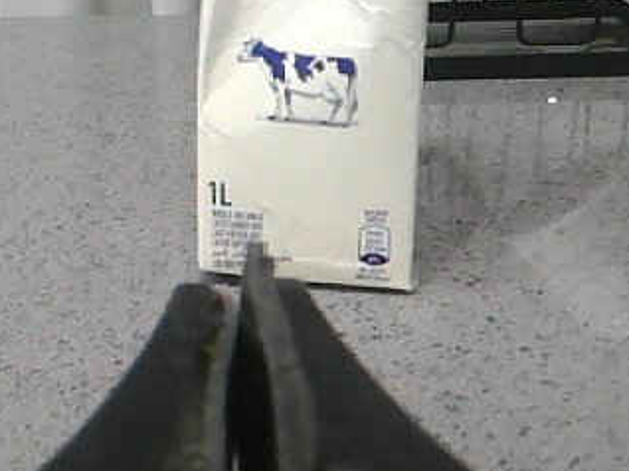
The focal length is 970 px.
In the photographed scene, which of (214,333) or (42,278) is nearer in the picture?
(214,333)

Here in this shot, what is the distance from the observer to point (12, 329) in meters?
0.320

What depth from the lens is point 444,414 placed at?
0.929 ft

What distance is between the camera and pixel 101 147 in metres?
0.464

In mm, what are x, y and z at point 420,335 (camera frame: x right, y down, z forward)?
(33, 31, 318)

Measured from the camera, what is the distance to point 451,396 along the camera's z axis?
0.291 m

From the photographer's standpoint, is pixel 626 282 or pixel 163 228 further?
pixel 163 228

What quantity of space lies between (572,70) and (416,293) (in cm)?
26.7

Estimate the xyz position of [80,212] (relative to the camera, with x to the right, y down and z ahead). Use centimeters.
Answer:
(-9.7, -0.9, 39.9)

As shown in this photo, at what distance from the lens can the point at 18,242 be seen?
1.231 feet

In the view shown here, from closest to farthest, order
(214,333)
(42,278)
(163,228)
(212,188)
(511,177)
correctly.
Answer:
(214,333) < (212,188) < (42,278) < (163,228) < (511,177)

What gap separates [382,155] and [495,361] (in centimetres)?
7.1

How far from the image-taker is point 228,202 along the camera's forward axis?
12.95 inches

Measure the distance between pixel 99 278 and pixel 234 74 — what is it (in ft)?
0.308

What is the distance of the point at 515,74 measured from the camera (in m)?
0.555

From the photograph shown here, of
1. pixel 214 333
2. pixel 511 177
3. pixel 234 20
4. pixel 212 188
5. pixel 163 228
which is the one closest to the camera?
pixel 214 333

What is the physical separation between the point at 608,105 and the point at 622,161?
0.253ft

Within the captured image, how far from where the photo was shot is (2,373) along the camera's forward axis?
0.299m

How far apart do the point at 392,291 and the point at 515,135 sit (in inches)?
6.47

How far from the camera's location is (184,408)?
0.084 metres

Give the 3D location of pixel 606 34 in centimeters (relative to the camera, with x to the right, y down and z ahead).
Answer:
(17.4, -12.1, 59.4)

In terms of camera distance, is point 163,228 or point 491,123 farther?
point 491,123
